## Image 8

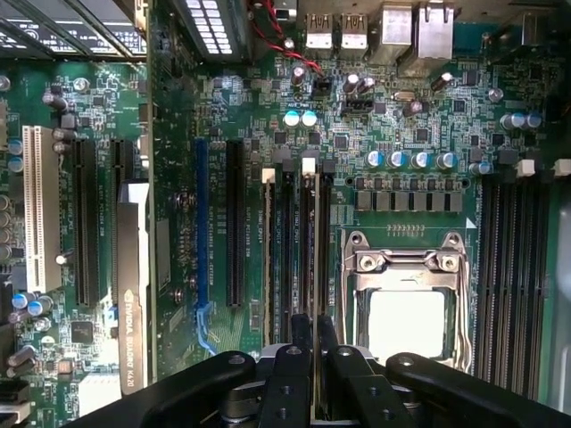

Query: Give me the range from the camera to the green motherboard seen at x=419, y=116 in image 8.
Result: Approx. 19.6 cm
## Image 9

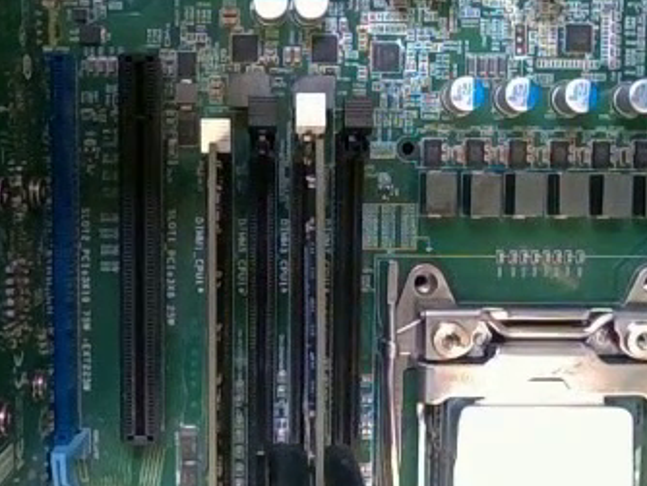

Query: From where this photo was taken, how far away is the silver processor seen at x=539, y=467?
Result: Approx. 18.6 cm
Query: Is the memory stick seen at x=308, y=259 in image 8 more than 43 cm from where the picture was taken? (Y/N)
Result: N
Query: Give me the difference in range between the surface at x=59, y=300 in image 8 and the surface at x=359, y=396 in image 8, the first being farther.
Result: Approx. 11.4 cm
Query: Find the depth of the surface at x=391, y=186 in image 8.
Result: Approx. 19.7 cm
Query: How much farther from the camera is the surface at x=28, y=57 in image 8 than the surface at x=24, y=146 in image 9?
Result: 3.7 cm
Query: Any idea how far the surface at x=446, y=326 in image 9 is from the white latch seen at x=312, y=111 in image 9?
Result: Approx. 6.0 cm
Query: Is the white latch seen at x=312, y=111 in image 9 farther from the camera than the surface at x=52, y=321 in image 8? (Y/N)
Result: N
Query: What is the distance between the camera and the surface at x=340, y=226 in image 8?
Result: Approx. 19.8 cm
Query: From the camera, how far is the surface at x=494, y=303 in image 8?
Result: Approx. 20.3 cm
